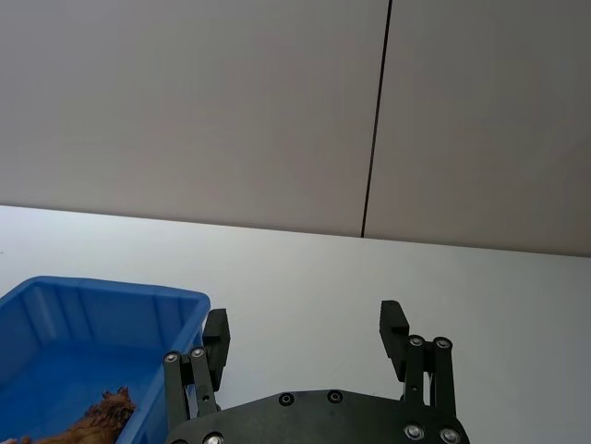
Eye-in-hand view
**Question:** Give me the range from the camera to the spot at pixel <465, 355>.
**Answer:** 36 centimetres

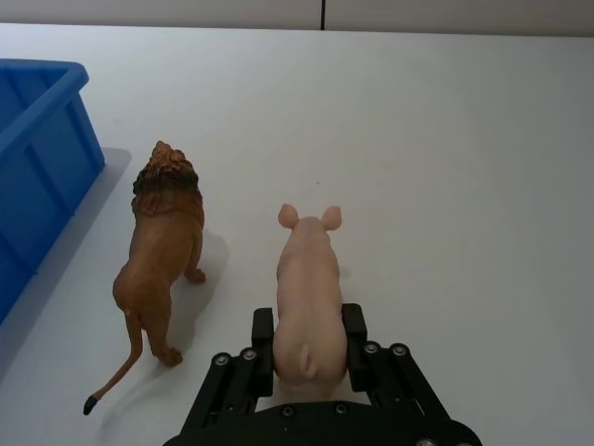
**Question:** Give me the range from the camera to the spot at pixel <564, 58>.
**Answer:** 42 centimetres

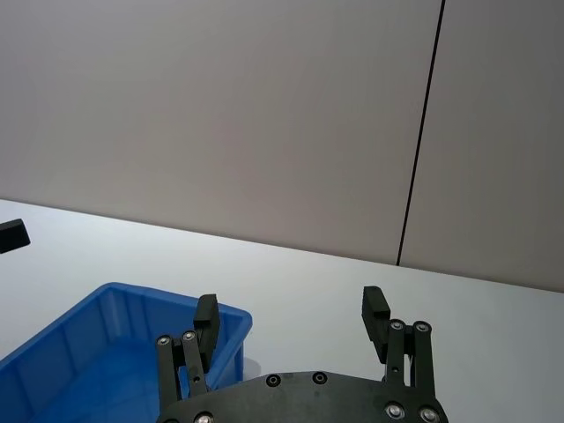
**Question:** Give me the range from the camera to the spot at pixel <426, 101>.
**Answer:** 47 centimetres

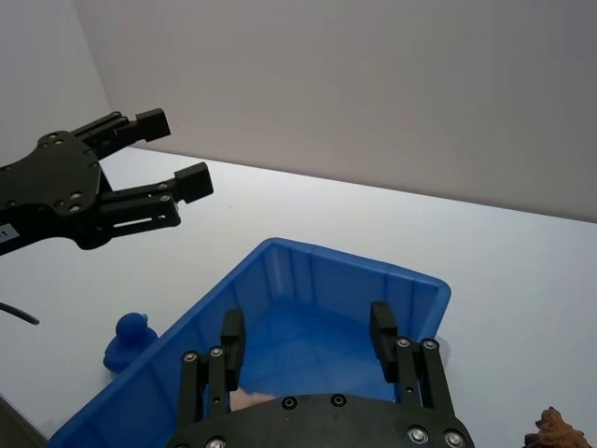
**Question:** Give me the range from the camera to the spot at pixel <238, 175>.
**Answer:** 67 centimetres

